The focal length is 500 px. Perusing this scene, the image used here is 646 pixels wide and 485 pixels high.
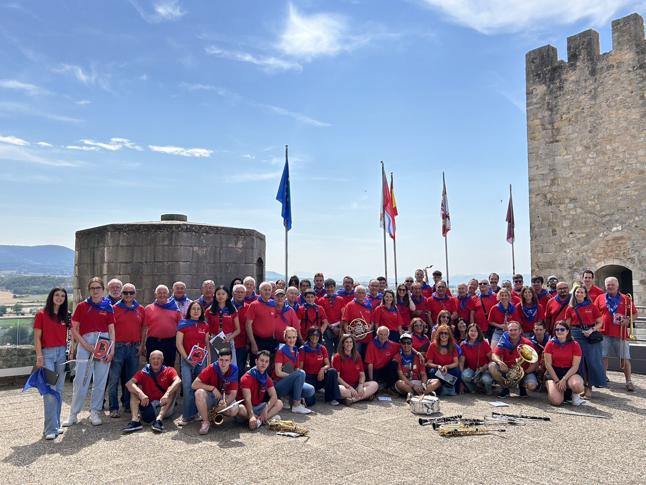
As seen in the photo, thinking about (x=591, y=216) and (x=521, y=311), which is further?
(x=591, y=216)

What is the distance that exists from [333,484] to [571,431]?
3.18 metres

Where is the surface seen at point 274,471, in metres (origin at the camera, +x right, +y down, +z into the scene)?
(-0.44, 2.10, 4.56)

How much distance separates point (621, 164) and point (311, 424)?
13.0m

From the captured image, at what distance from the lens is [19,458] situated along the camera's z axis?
4988 mm

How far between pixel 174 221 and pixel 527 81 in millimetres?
12955

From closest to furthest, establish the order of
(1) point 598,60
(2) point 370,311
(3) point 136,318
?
(3) point 136,318 → (2) point 370,311 → (1) point 598,60

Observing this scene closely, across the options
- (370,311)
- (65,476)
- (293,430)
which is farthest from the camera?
(370,311)

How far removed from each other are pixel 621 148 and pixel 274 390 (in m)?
13.3

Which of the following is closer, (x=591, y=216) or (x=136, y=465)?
(x=136, y=465)

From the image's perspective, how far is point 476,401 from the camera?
723 centimetres

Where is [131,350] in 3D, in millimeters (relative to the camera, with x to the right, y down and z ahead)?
(-2729, 1547, 7094)

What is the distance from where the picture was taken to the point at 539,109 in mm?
16406

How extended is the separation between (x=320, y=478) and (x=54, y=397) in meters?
3.44

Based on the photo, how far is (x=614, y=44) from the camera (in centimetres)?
1475

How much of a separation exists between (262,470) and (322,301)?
4.56 m

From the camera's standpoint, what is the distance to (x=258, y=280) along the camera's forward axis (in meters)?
11.3

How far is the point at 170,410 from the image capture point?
6.39 metres

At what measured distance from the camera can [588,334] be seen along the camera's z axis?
777cm

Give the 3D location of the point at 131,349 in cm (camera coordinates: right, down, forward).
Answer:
(-273, 152, 709)

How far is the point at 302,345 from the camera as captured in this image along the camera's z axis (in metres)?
7.57

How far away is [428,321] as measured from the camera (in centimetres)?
926

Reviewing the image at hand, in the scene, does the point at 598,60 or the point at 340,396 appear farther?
the point at 598,60
